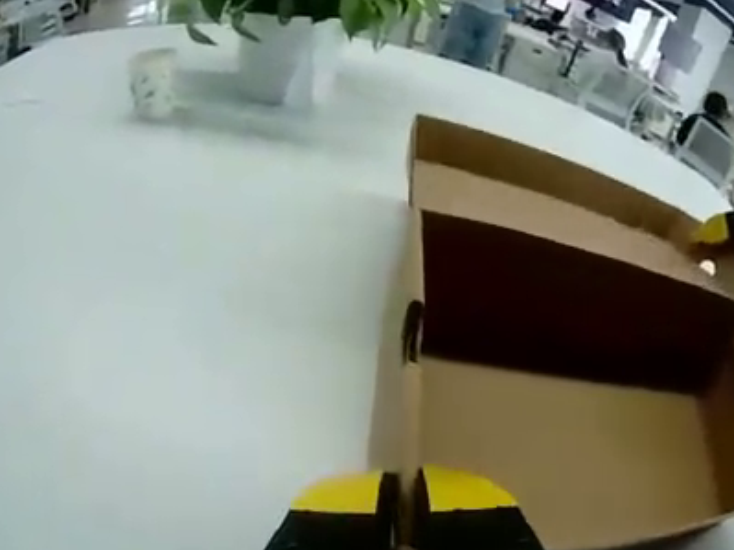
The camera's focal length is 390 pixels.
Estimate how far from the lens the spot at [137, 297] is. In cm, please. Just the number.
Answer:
23
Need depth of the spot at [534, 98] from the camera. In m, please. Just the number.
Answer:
0.81
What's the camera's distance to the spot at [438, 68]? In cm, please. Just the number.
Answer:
79
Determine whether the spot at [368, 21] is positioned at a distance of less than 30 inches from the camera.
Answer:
Yep
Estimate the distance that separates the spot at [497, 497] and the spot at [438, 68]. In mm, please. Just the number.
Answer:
897
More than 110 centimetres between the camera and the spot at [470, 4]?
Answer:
Yep
